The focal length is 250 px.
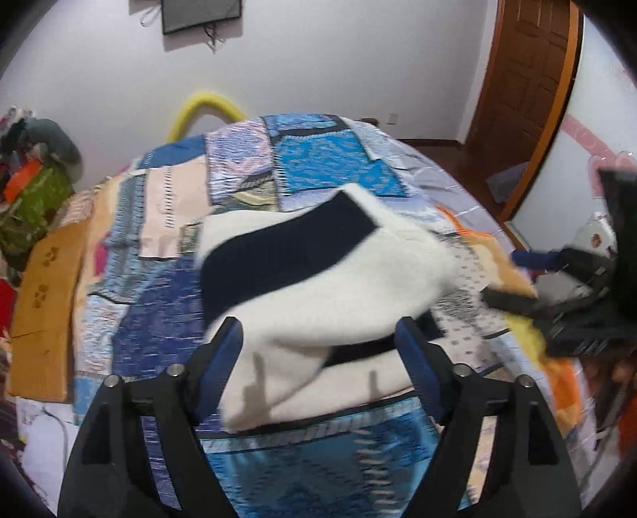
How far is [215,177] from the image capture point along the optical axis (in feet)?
1.637

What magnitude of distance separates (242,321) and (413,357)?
0.385ft

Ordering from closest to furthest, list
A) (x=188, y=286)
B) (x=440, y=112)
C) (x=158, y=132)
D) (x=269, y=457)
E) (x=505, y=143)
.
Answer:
(x=269, y=457), (x=188, y=286), (x=158, y=132), (x=505, y=143), (x=440, y=112)

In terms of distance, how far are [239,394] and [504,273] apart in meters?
0.498

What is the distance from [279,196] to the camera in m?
0.419

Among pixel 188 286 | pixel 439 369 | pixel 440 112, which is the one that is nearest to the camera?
pixel 439 369

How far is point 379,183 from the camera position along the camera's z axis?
0.497 m

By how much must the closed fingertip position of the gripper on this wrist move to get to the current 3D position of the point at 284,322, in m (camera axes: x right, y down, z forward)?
(-0.023, 0.009, 0.030)

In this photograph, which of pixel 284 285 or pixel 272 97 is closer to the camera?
pixel 284 285

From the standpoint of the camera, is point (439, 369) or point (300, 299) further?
point (300, 299)

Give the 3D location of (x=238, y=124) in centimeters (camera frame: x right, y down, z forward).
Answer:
(-22.6, -37.2, 59.0)

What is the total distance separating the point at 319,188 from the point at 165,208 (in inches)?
13.88

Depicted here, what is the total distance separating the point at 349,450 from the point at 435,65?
2133 mm

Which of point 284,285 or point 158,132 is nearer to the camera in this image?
point 284,285

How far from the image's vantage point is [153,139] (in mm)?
1054

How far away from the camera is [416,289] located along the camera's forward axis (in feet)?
0.549

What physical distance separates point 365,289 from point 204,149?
1.950 ft

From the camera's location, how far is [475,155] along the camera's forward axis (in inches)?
70.60

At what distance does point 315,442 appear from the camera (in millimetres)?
160

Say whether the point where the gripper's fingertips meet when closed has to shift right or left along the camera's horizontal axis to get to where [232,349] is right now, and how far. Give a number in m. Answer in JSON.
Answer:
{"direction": "left", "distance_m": 0.038}

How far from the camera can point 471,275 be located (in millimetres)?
373

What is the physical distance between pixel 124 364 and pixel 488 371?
465 millimetres

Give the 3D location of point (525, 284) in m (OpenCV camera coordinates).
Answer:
(0.429, 0.057, 0.374)

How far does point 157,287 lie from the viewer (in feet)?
0.978

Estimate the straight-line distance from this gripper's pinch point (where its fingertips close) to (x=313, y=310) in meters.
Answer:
0.035

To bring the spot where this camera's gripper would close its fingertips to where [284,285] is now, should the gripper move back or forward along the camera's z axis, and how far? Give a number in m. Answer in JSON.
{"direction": "forward", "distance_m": 0.058}

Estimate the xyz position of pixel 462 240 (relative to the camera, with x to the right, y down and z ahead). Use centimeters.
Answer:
(27.8, -3.2, 41.7)
